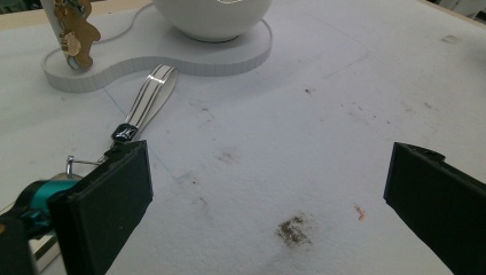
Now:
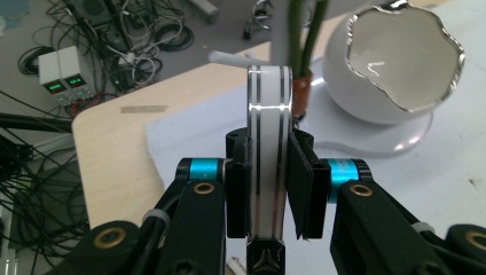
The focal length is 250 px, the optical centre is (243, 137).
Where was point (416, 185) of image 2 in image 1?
[255, 95]
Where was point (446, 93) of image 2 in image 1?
out of view
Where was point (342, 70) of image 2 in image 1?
out of view
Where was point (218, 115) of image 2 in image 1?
[24, 42]
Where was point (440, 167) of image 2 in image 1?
[279, 81]
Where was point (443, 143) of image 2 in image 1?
[283, 65]
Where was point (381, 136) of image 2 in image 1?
[218, 53]
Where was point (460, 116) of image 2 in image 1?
[299, 47]
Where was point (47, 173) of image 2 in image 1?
out of view
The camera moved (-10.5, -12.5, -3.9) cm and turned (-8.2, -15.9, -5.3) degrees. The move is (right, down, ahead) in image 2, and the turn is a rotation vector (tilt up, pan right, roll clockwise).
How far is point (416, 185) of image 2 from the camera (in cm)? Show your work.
Match in image 1: (255, 95)
Lens distortion: small
Without the rotation = (255, 95) rotated by (8.2, 15.9, 5.3) degrees = (335, 58)
Parallax in y = 58 - 185 = -127 px
Pixels from centre = 58 - 137 = -79 px
Depth = (focal length * move down - pixels from centre * move ahead) / parallax = (250 * (-12.5) - (-79) * (-3.9)) / (-127) = (-3125 - 308.1) / (-127) = -3433.1 / (-127) = 27.0 cm
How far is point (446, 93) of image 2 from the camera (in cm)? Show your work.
Match in image 1: out of view, so can't triangulate
Depth: about 24.7 cm
